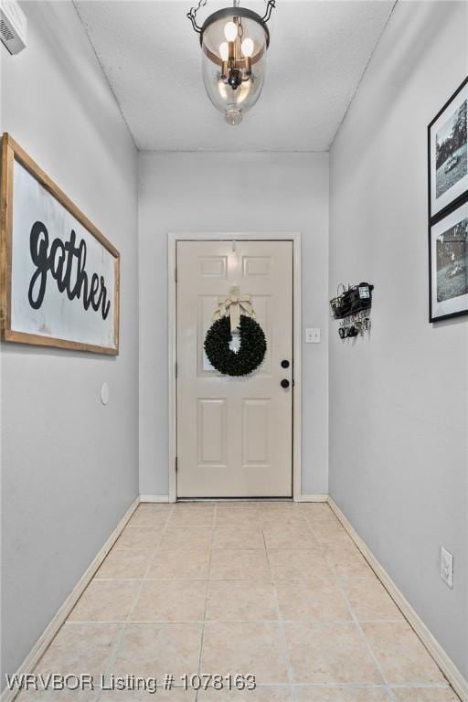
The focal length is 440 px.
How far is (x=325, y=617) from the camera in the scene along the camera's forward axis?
181 cm

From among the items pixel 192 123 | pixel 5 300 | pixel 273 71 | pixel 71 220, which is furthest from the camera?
pixel 192 123

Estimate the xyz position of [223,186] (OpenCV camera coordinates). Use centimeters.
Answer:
(-8, -124, 331)

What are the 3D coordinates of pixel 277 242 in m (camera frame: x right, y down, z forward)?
(0.33, -0.81, 3.31)

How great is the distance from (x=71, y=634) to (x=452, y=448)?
62.0 inches

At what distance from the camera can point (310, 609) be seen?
1873mm

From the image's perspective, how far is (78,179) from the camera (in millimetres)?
2049

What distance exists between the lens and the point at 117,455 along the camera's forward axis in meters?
2.69

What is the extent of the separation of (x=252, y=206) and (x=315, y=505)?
2.26 metres

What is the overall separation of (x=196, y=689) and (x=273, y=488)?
192cm

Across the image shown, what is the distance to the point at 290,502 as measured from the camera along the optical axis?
10.7 feet

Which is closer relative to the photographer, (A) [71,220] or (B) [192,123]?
(A) [71,220]

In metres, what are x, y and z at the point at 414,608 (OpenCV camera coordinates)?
(0.72, 1.03, 1.77)

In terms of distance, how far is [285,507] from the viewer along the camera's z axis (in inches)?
124

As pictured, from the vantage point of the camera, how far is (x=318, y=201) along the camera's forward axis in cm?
332

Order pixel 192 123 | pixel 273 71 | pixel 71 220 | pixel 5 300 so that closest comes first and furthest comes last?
1. pixel 5 300
2. pixel 71 220
3. pixel 273 71
4. pixel 192 123

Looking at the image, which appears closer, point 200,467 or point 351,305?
point 351,305

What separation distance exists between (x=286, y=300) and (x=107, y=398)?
1.54 m

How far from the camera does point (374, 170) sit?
2.32 metres

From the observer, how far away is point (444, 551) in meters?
1.53

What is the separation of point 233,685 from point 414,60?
244 centimetres

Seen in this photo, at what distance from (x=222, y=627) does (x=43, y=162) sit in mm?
1934
